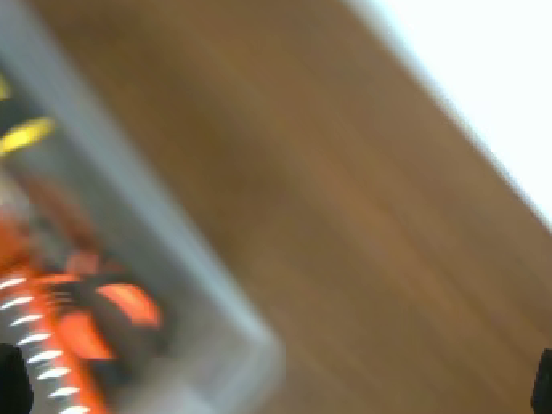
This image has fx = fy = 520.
[request] Is the spot at 312,127 nearer to the point the photo was taken from than the spot at 114,336?
[reply] No.
[request] Figure out whether the spot at 108,313 or the spot at 493,206 is nearer the camera.
[reply] The spot at 108,313 is the nearer one.
[request] Compute the depth of the spot at 443,204 in camera coordinates.
[reply] Roughly 17.7 in from the viewpoint.
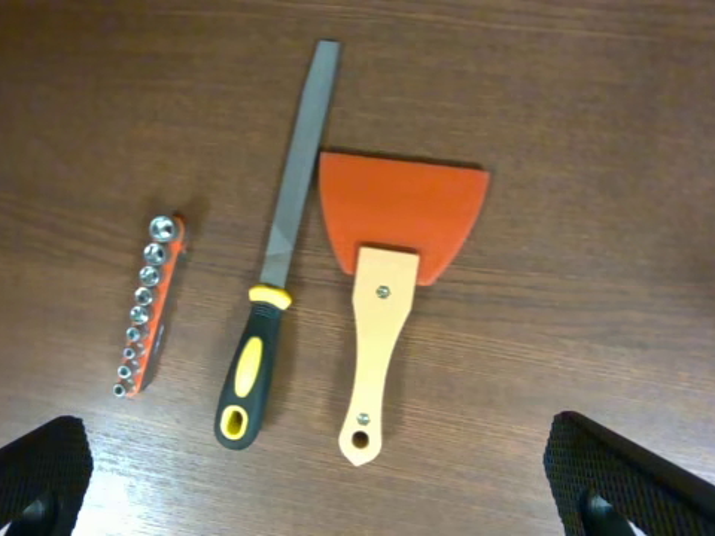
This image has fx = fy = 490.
[request] Compute the depth of the spot at 203,468 in camera coordinates.
[reply] Roughly 12.3 in from the viewpoint.
